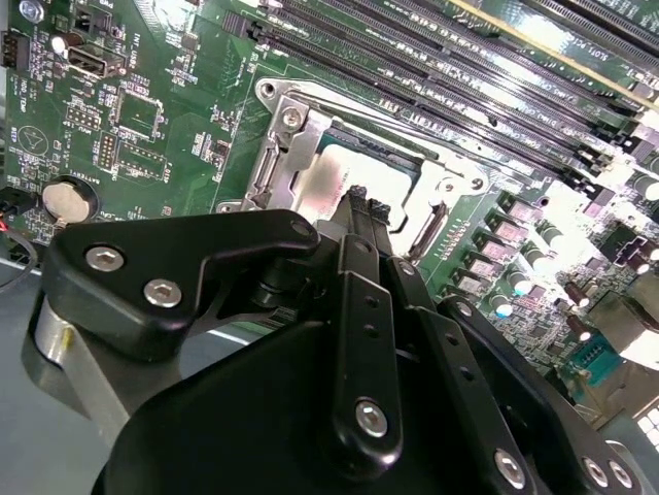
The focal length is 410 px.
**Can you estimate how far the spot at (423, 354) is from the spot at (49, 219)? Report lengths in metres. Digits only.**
0.180

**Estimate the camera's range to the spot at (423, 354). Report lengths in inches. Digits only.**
3.6

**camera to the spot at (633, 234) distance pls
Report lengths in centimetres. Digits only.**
17.3

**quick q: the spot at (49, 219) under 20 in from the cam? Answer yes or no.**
yes

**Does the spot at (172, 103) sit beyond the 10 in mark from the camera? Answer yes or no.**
no

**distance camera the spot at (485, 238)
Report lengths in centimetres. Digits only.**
18.2

